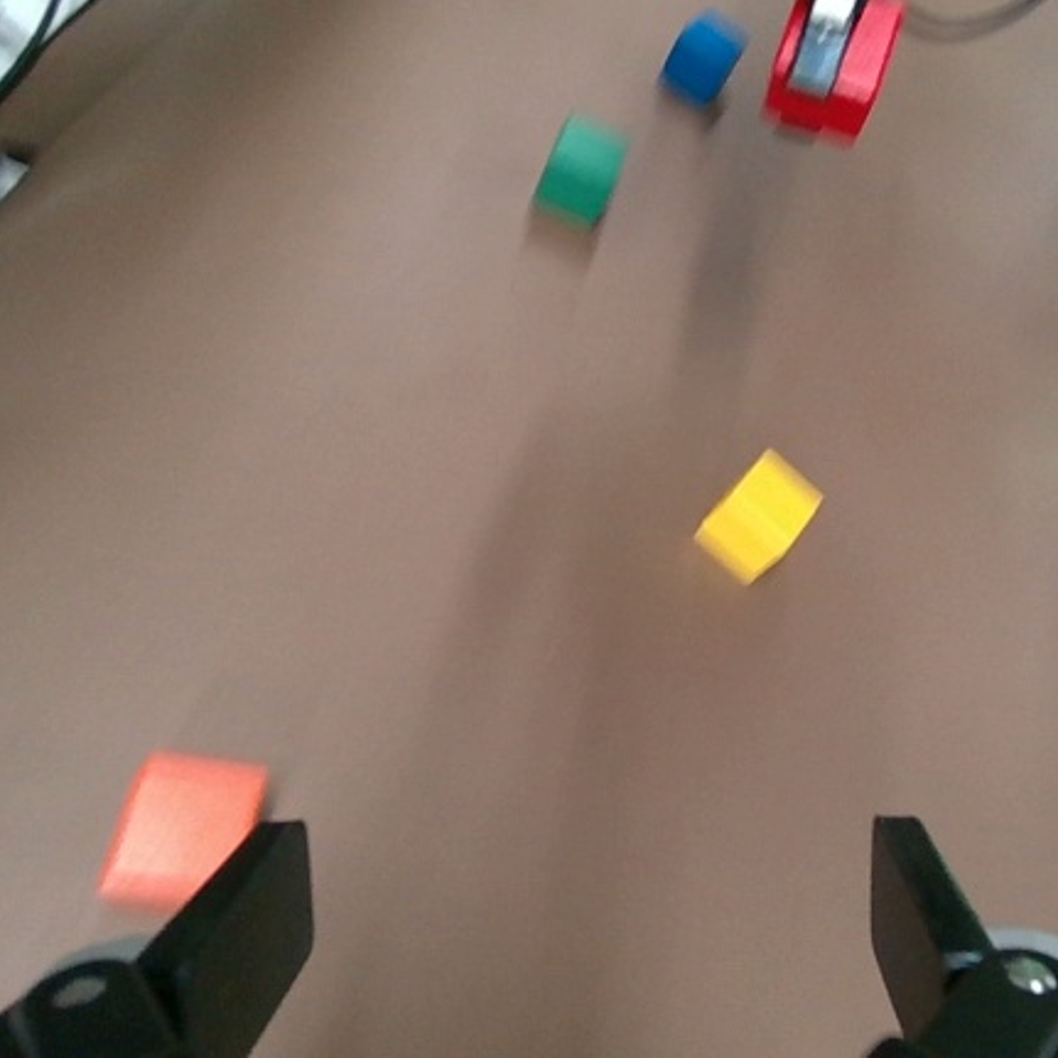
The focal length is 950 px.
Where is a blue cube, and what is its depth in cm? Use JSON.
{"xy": [703, 55], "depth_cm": 81.6}
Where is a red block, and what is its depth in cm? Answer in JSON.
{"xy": [865, 60], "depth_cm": 50.1}
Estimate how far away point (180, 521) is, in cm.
49.9
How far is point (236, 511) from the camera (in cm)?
51.4
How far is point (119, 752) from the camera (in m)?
0.437
